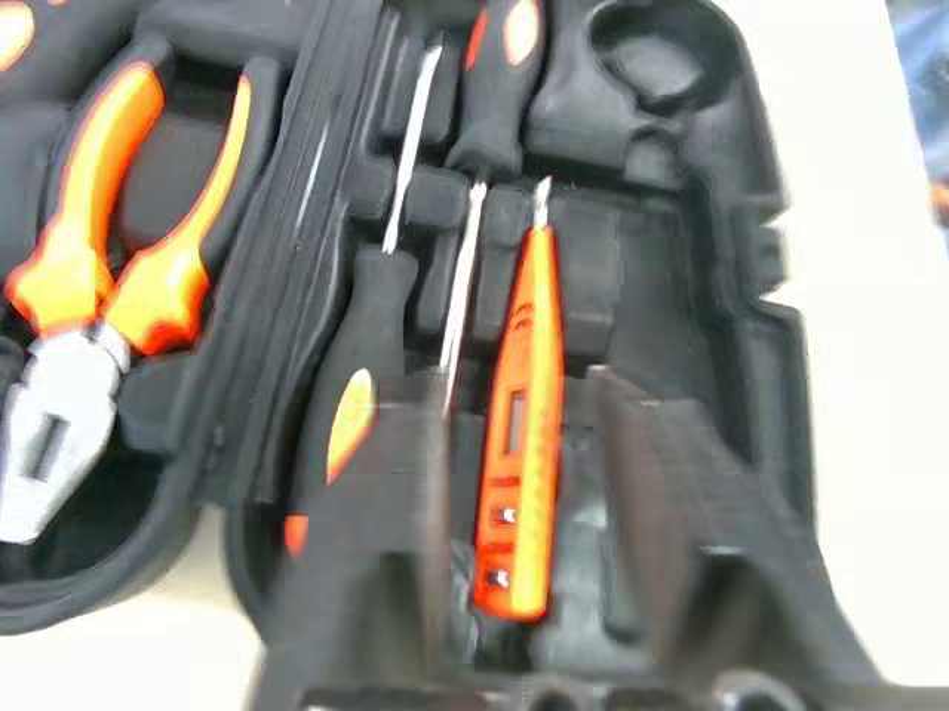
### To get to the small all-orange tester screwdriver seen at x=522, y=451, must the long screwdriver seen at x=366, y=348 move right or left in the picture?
Right

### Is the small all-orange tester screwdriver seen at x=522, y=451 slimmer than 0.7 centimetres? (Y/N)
N

